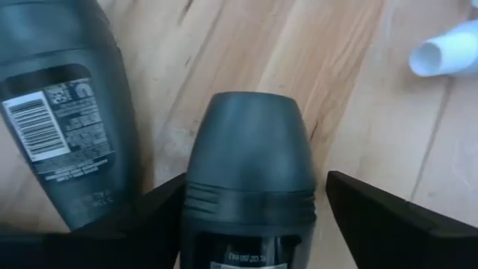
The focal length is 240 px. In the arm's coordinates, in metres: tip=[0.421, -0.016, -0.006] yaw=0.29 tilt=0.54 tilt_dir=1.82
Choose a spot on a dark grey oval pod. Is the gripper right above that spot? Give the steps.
Dark grey oval pod: at (250, 164)
Going straight down, the gripper lands at: (263, 179)
Gap right in the image ≈ -0.007 m
Gap up in the image ≈ 0.003 m
Image right, in the arm's axes = (cos(yaw), sin(yaw)) = (cos(0.29), sin(0.29)) = (0.958, 0.286)
Image up, in the arm's axes = (-sin(yaw), cos(yaw)) = (-0.286, 0.958)
Move = gap right · image right + gap up · image up = -0.007 · (0.958, 0.286) + 0.003 · (-0.286, 0.958) = (-0.008, 0.001) m
Target = tip + move = (0.421, -0.016) + (-0.008, 0.001) = (0.413, -0.015) m
Distance to move = √((-0.008)² + 0.001²) = 0.008 m
Lined up (within 0.02 m)? 0.008 < 0.02, so yes
